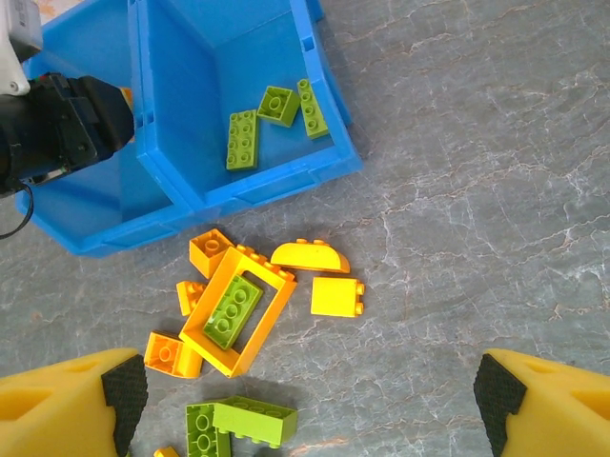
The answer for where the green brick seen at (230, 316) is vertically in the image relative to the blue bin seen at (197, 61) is down.
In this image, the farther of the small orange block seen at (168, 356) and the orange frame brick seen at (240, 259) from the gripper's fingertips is the small orange block.
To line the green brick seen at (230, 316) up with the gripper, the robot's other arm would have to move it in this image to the right.
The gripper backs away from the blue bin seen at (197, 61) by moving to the right.
